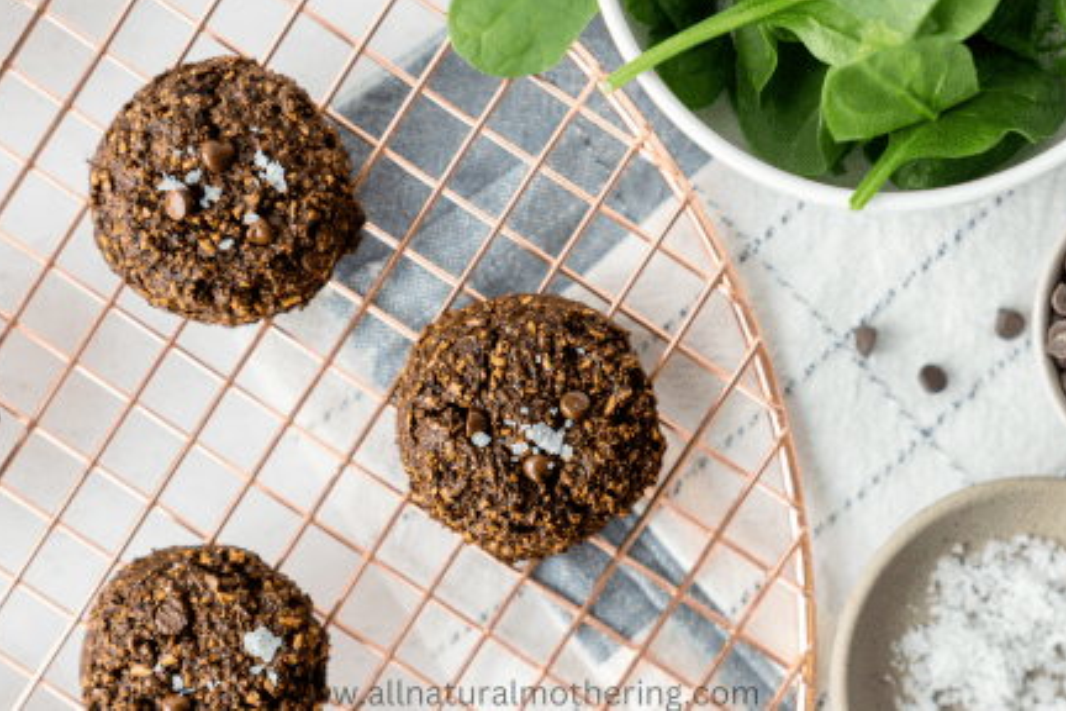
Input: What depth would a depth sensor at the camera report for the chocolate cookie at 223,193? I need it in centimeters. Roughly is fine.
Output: 40 cm
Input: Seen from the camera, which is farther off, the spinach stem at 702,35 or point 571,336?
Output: Point 571,336
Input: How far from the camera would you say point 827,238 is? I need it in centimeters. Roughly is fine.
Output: 46 cm
